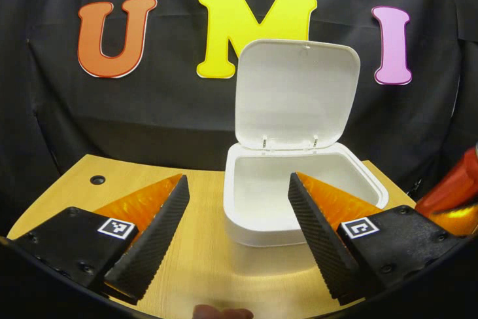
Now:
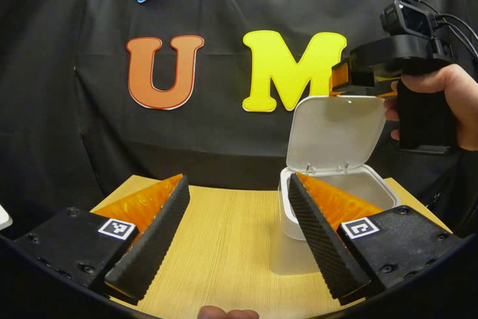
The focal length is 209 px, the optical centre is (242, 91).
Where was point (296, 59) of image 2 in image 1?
[258, 20]
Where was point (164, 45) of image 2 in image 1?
[115, 9]
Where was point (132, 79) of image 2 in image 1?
[81, 47]
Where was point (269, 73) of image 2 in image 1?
[227, 34]
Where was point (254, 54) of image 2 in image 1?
[210, 13]
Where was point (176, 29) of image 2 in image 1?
out of view
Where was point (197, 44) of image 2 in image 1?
[149, 6]
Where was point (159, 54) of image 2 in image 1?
[109, 19]
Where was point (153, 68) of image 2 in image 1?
[103, 33]
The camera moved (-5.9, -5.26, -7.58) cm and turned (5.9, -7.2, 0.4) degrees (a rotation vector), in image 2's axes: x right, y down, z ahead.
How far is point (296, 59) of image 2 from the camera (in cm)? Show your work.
In image 1: (258, 20)
Lens distortion: too large to triangulate
Depth ≈ 65.4 cm
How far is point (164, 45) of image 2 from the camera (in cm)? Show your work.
In image 1: (115, 9)
Lens distortion: too large to triangulate
Depth ≈ 65.7 cm
